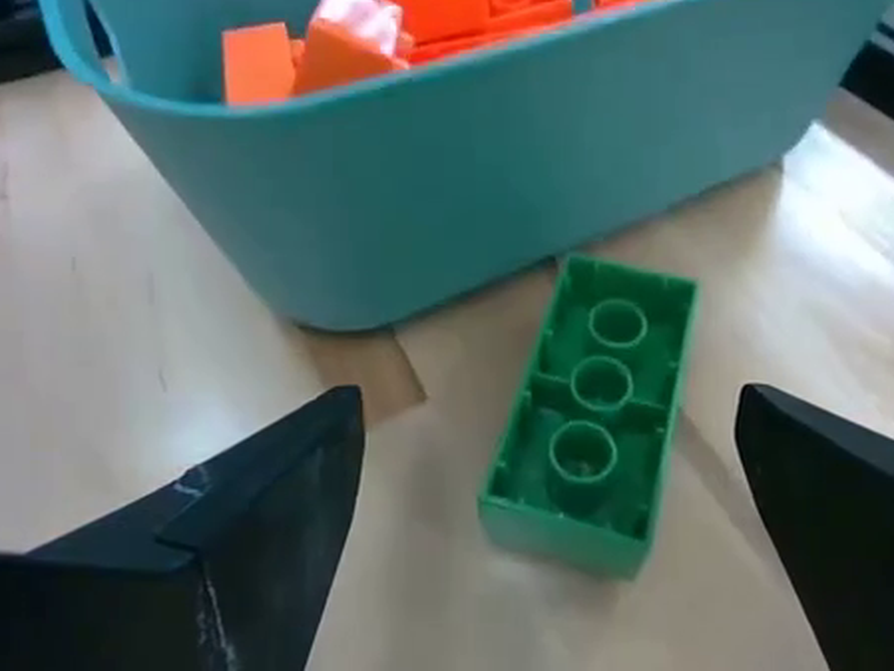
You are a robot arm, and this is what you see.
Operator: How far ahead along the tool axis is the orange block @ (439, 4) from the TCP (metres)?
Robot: 0.123 metres.
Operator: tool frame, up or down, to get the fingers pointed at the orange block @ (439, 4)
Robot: Up.
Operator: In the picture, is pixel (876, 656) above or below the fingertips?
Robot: Below.
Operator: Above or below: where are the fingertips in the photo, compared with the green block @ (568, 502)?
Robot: Above.
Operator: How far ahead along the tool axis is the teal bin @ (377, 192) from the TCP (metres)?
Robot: 0.025 metres.
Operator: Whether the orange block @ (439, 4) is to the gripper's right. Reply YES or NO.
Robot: NO.
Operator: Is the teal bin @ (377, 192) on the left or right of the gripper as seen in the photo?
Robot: Left.
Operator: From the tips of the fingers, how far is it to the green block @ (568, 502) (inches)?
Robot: 0.8 inches.
